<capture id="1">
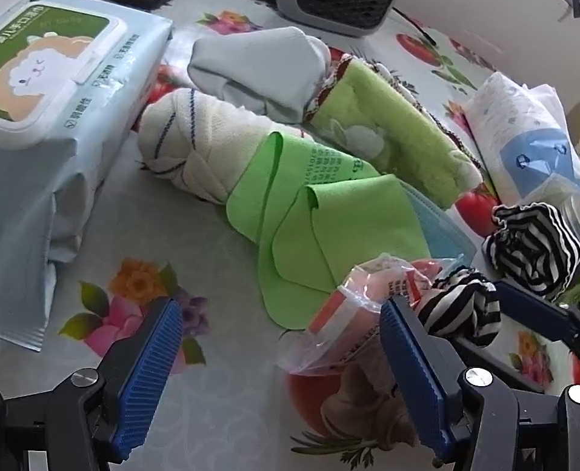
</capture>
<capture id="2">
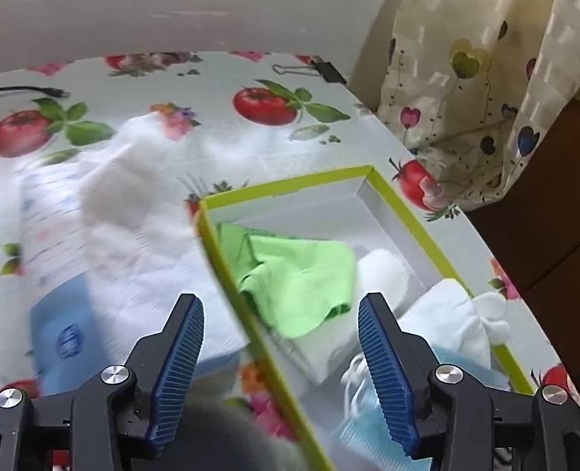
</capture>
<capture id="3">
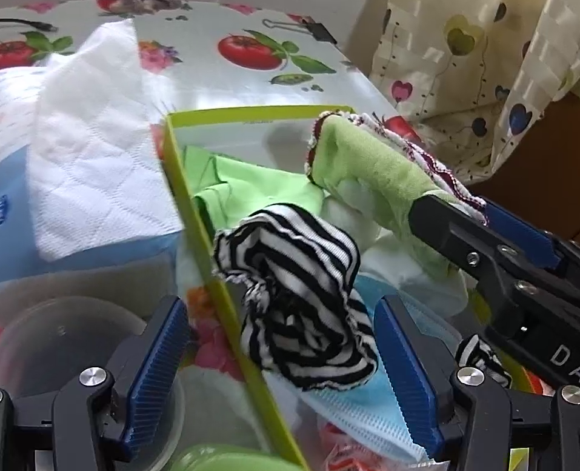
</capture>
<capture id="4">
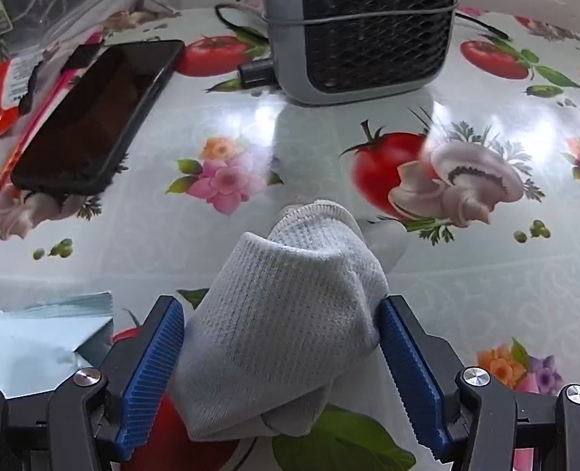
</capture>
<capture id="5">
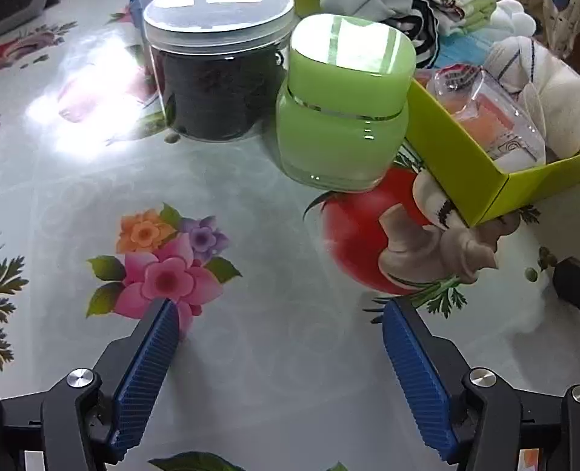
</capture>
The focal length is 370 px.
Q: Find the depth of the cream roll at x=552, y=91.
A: 142 mm
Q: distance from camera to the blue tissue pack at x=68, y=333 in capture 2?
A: 124 mm
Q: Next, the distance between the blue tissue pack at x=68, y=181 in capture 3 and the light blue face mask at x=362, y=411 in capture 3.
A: 153 mm
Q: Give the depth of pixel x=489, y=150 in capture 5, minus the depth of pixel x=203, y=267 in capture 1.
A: -24 mm
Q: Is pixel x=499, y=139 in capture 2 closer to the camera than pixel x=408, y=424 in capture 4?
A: no
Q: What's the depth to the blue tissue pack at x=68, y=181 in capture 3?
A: 124 mm
